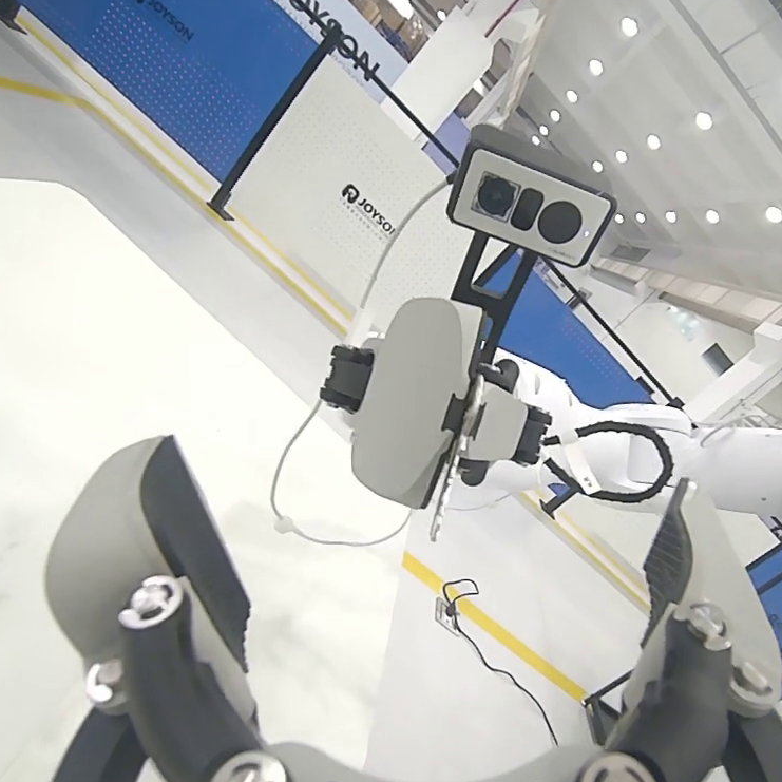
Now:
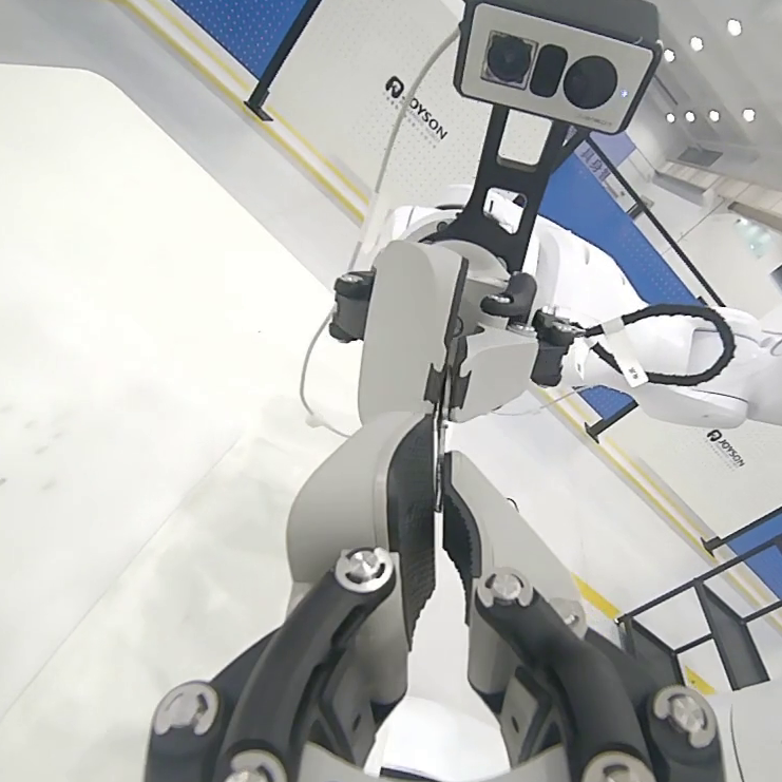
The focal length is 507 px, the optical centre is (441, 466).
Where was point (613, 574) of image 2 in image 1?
[578, 654]
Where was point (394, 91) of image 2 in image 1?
[350, 196]
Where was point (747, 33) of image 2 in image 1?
[665, 146]
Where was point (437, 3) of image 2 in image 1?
[388, 122]
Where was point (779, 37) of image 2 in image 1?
[693, 149]
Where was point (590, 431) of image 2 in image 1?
[545, 507]
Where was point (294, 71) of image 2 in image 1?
[256, 176]
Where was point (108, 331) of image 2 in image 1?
[68, 437]
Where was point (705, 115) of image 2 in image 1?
[632, 217]
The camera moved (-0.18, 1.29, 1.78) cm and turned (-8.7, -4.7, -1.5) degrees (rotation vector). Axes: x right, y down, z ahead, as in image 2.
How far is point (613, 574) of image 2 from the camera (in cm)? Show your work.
Same point in image 1: (578, 654)
Lens distortion: small
Corrected for the turn = (578, 654) rotated by (8.7, 4.7, 1.5) degrees = (613, 578)
Parallax in y = 578 - 574 = 4 px, too small to triangulate
Depth ≈ 282.9 cm
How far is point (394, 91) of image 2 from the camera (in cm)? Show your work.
Same point in image 1: (350, 196)
Lens distortion: too large to triangulate
Depth ≈ 268.8 cm
